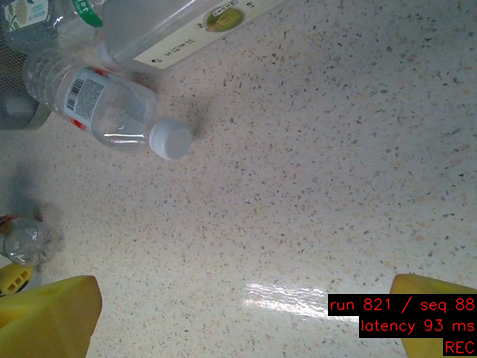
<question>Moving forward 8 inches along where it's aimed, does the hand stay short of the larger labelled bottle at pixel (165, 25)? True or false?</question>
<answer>false</answer>
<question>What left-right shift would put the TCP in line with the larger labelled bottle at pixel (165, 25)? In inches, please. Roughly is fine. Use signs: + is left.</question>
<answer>2</answer>
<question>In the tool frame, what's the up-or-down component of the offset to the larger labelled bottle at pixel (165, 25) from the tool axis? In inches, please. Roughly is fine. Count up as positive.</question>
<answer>3</answer>
